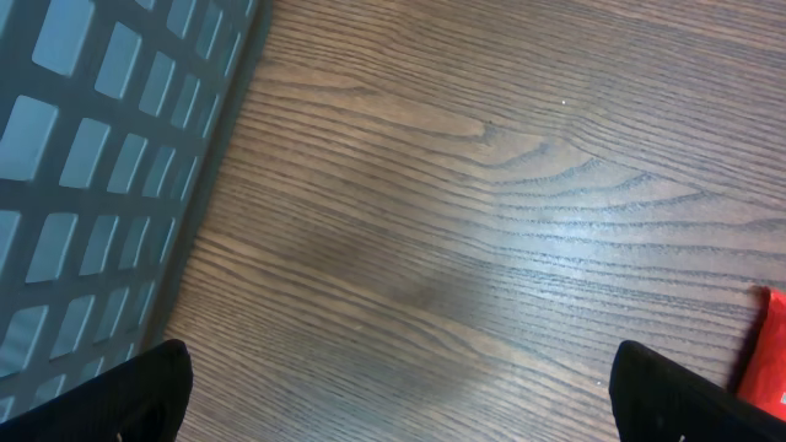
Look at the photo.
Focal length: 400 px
Input: To reach the crinkled orange plastic packet at [763, 387], which way would the grey basket at [127, 74] need to slide across the image, right or left?
Output: right
Input: To reach the crinkled orange plastic packet at [763, 387], which vertical direction in the picture must the grey basket at [127, 74] travel?
Output: down
